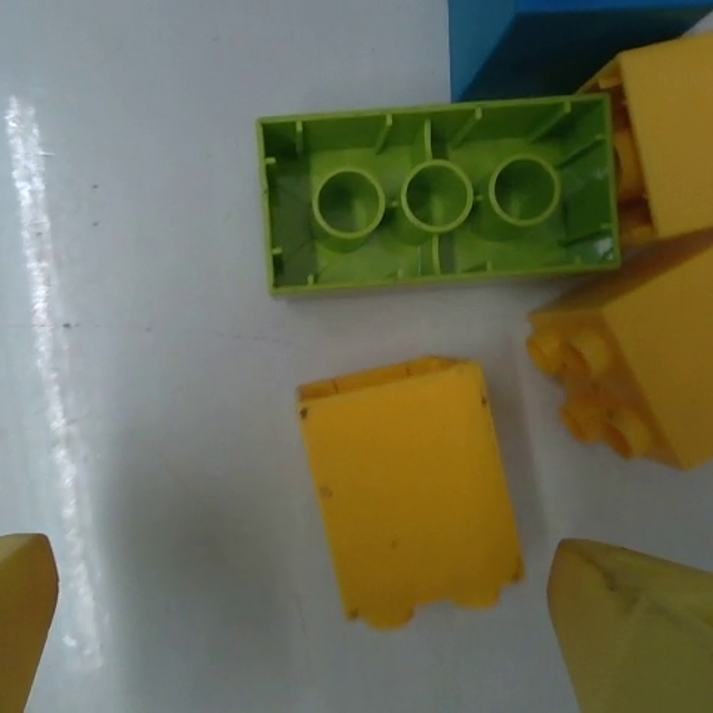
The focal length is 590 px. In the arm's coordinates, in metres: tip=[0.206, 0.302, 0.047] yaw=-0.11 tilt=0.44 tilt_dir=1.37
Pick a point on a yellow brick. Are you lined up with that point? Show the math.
Yellow brick: at (661, 349)
Where the gripper would land: (298, 503)
Gap right in the image ≈ 0.061 m
Gap up in the image ≈ 0.035 m
Image right, in the arm's axes = (cos(yaw), sin(yaw)) = (cos(-0.11), sin(-0.11)) = (0.994, -0.110)
Image up, in the arm's axes = (-sin(yaw), cos(yaw)) = (0.110, 0.994)
Move = gap right * image right + gap up * image up = 0.061 * (0.994, -0.110) + 0.035 * (0.110, 0.994) = (0.064, 0.028) m
Goal = tip + move = (0.206, 0.302) + (0.064, 0.028) = (0.270, 0.330) m
Length of the move = sqrt(0.064^2 + 0.028^2) = 0.070 m
Lined up (within 0.02 m)? 0.070 >= 0.02, so no
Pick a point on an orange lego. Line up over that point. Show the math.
Orange lego: at (400, 437)
Where the gripper would land: (298, 503)
Gap right in the image ≈ 0.016 m
Gap up in the image ≈ 0.020 m
Image right, in the arm's axes = (cos(yaw), sin(yaw)) = (cos(-0.11), sin(-0.11)) = (0.994, -0.110)
Image up, in the arm's axes = (-sin(yaw), cos(yaw)) = (0.110, 0.994)
Move = gap right * image right + gap up * image up = 0.016 * (0.994, -0.110) + 0.020 * (0.110, 0.994) = (0.018, 0.018) m
Goal = tip + move = (0.206, 0.302) + (0.018, 0.018) = (0.224, 0.320) m
Length of the move = sqrt(0.018^2 + 0.018^2) = 0.025 m
Lined up to begin with (within 0.02 m)? 0.025 >= 0.02, so no
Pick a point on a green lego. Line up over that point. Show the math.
Green lego: at (483, 189)
Where the gripper would land: (298, 503)
Gap right in the image ≈ 0.034 m
Gap up in the image ≈ 0.065 m
Image right, in the arm's axes = (cos(yaw), sin(yaw)) = (cos(-0.11), sin(-0.11)) = (0.994, -0.110)
Image up, in the arm's axes = (-sin(yaw), cos(yaw)) = (0.110, 0.994)
Move = gap right * image right + gap up * image up = 0.034 * (0.994, -0.110) + 0.065 * (0.110, 0.994) = (0.041, 0.061) m
Goal = tip + move = (0.206, 0.302) + (0.041, 0.061) = (0.247, 0.363) m
Length of the move = sqrt(0.041^2 + 0.061^2) = 0.073 m
Lined up to begin with (within 0.02 m)? 0.073 >= 0.02, so no
